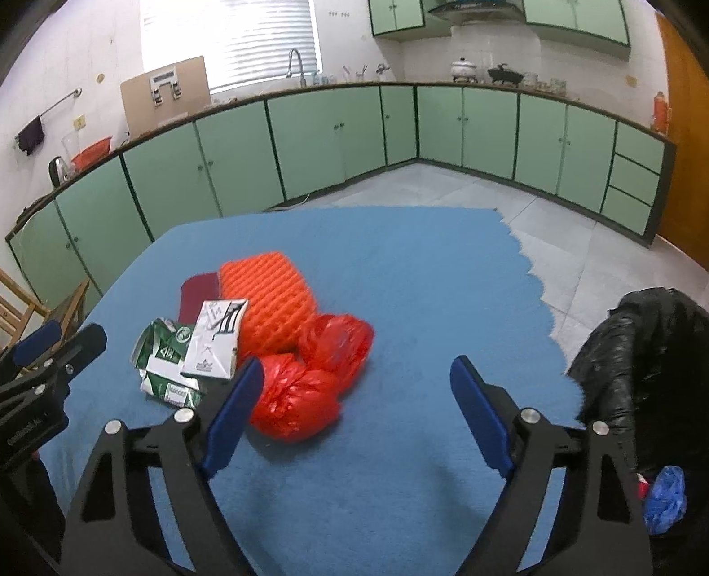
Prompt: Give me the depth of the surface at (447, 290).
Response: 22.6 centimetres from the camera.

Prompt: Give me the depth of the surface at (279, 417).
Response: 12.0 centimetres from the camera.

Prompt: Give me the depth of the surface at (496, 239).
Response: 27.4 centimetres from the camera.

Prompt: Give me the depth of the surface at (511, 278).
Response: 22.4 centimetres from the camera.

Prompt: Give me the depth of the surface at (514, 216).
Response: 135.2 centimetres from the camera.

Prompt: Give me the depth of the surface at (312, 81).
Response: 175.3 centimetres from the camera.

